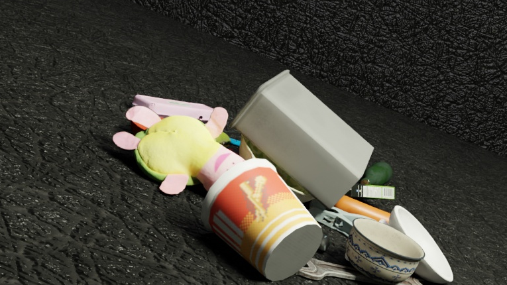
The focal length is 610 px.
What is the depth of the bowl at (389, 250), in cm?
89.8
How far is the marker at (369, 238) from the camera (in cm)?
98.3
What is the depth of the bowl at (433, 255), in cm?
100.5
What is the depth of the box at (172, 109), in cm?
130.3
